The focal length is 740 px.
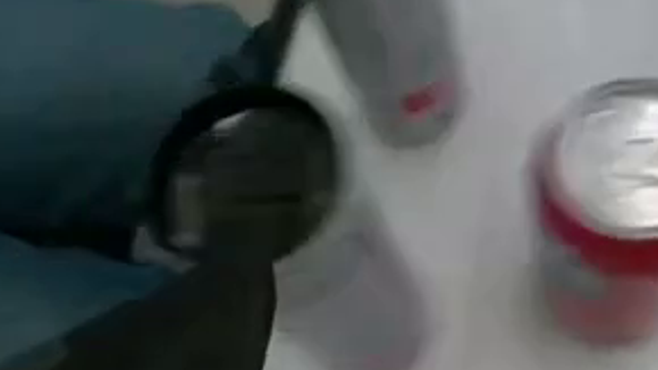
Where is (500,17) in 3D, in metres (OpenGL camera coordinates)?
(0.093, 0.092, -0.393)

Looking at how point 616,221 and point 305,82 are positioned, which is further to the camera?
point 305,82

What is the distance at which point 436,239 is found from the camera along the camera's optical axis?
0.35 meters

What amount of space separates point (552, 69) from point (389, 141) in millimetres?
94

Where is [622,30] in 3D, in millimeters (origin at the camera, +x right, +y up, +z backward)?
(155, 82, -369)

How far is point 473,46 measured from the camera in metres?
0.39

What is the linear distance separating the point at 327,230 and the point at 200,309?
0.10 m

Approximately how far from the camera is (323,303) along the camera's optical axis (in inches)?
8.58

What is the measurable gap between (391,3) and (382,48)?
2.6 centimetres

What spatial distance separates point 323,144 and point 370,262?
46 mm

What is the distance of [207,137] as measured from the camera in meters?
0.21

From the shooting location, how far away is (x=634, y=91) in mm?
213

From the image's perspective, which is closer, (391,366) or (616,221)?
(616,221)

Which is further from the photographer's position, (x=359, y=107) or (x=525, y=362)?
(x=359, y=107)

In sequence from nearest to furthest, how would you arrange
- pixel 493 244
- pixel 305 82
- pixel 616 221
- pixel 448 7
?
pixel 616 221
pixel 448 7
pixel 493 244
pixel 305 82

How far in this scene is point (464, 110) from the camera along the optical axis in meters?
0.37

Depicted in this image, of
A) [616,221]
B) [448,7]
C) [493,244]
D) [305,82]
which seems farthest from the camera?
[305,82]

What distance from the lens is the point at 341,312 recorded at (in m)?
0.23

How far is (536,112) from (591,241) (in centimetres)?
16.3

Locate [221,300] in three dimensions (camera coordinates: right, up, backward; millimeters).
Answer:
(-12, -14, -93)

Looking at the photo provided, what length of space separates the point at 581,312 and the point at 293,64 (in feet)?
0.70

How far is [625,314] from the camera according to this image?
0.25 meters

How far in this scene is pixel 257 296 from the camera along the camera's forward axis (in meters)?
0.10
